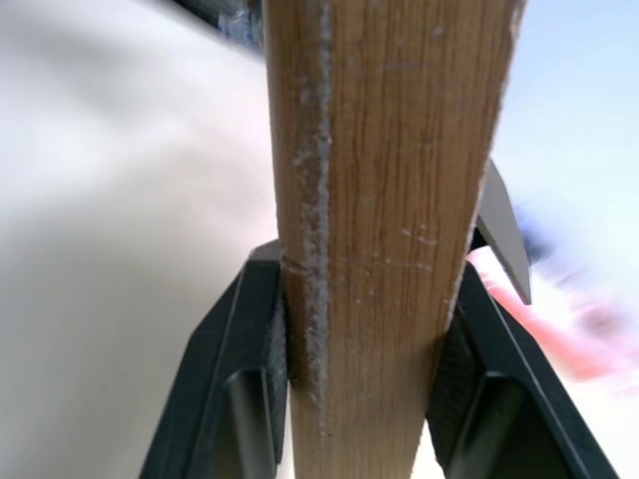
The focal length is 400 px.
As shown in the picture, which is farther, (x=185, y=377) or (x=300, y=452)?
(x=300, y=452)

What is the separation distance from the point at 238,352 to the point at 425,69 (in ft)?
0.15

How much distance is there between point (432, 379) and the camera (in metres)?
0.07

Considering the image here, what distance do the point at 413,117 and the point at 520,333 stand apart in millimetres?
38

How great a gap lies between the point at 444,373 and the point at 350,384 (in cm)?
1.6

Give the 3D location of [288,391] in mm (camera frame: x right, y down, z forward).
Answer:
(-5, 29, 76)

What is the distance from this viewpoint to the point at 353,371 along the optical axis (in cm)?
6.7

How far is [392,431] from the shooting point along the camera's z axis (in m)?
0.08

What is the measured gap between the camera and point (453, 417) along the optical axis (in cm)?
6.4

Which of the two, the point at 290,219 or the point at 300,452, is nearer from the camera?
the point at 290,219

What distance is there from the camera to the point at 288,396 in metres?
0.08

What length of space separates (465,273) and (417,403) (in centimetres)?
2.6

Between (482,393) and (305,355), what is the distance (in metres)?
0.03

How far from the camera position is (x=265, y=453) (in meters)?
0.06

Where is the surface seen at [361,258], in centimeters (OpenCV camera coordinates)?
(0.7, 0.3, 5.8)

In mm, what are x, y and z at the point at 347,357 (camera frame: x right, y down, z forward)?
(6, 20, 65)

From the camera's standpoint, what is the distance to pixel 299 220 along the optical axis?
0.190 feet

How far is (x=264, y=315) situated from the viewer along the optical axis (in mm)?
61

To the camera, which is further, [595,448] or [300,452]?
[300,452]

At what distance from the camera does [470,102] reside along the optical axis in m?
0.05

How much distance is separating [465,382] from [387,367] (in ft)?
0.04
